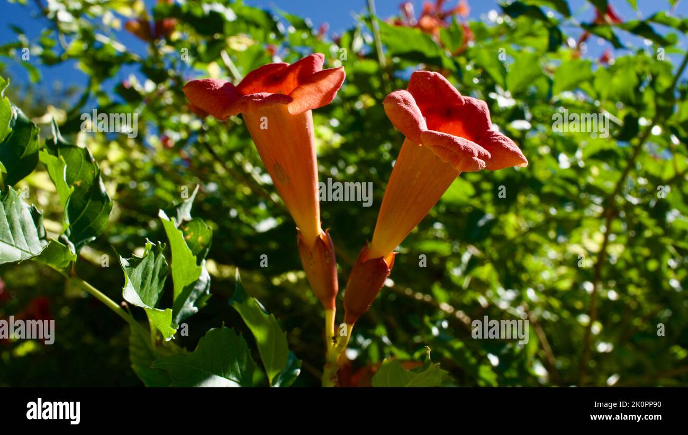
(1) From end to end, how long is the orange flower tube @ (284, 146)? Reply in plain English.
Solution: The longest measurement of the orange flower tube @ (284, 146) is around 8 centimeters.
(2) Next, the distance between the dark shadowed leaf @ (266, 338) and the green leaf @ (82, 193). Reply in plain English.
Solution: The segment joining the dark shadowed leaf @ (266, 338) and the green leaf @ (82, 193) has a length of 7 centimeters.
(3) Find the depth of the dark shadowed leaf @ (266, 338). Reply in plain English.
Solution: Looking through the camera, the dark shadowed leaf @ (266, 338) is about 18 centimeters away.
